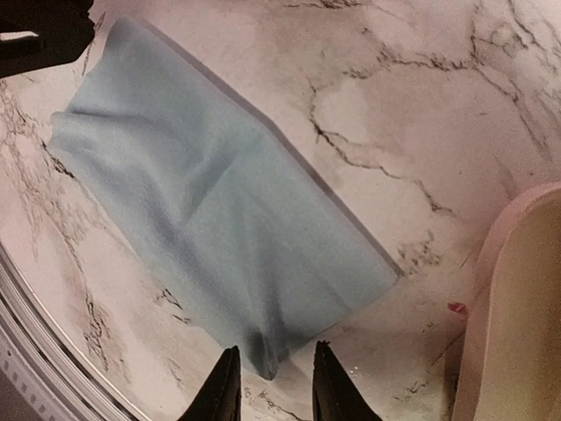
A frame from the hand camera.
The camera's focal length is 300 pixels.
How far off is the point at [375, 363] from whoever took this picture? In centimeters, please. 9.7
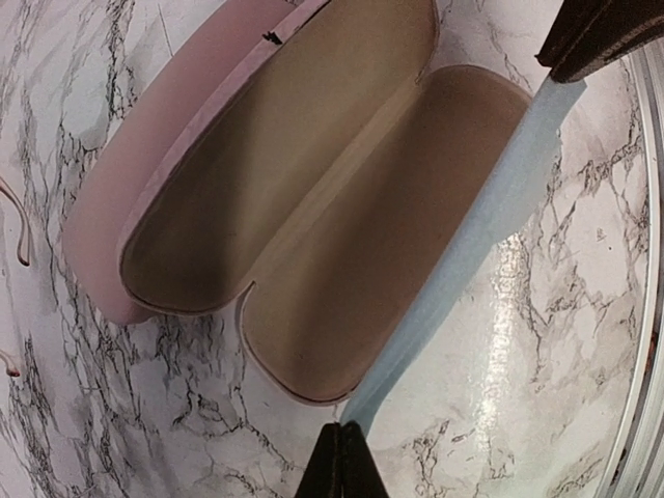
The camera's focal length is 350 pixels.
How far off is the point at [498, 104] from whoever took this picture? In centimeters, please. 13.1
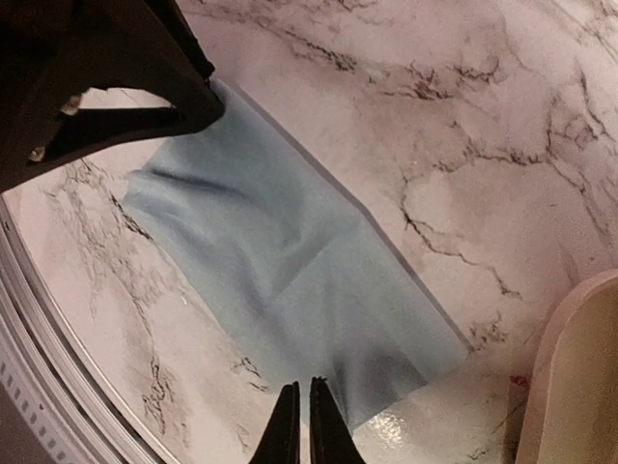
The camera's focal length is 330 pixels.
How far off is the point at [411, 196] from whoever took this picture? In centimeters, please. 10.7
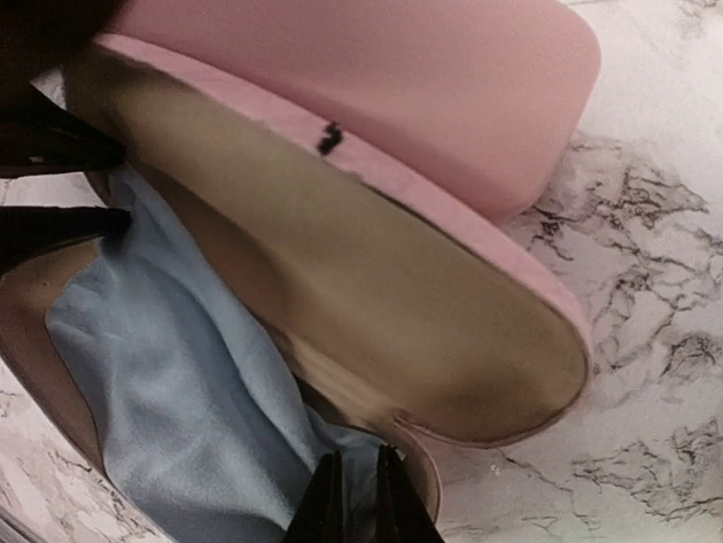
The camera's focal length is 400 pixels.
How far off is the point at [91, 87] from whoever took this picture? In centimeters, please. 9.1
